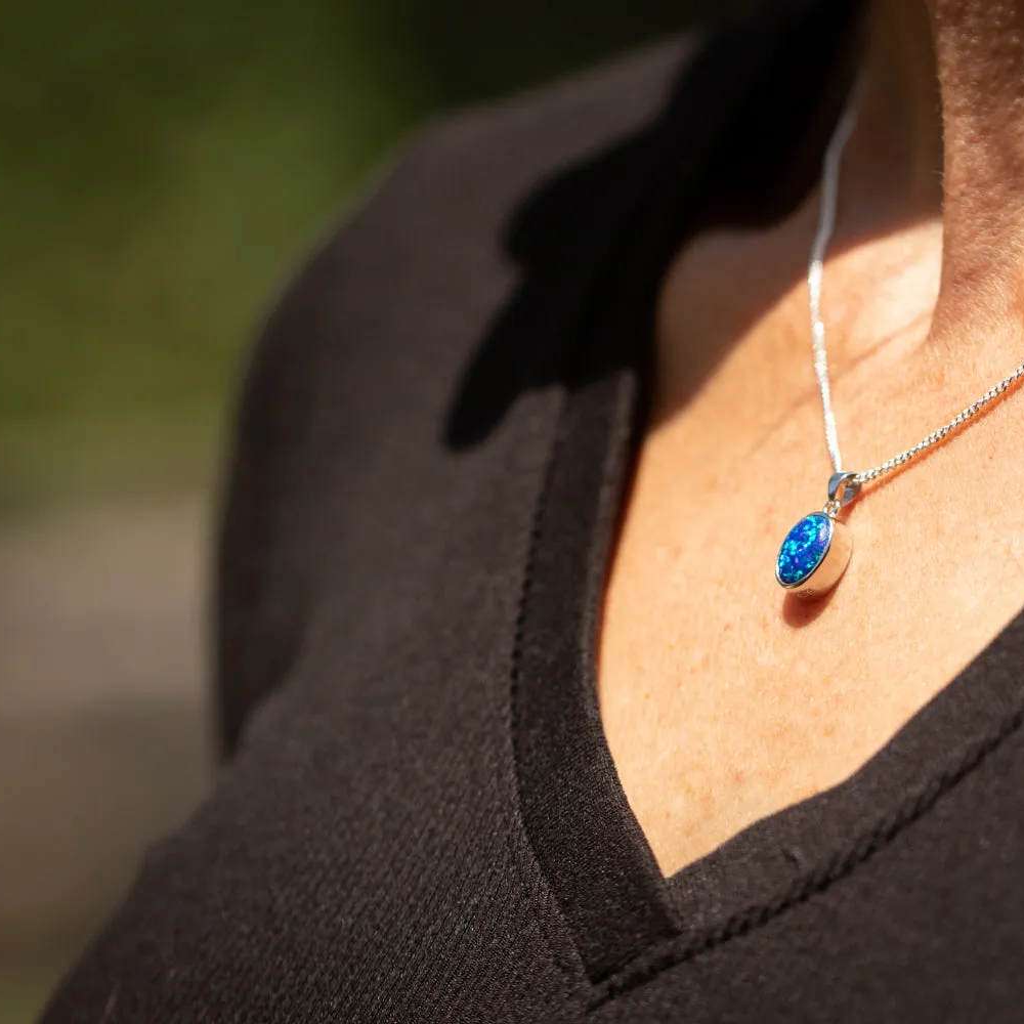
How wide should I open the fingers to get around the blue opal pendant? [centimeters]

1.0 cm

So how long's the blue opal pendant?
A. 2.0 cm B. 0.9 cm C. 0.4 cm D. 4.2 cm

A

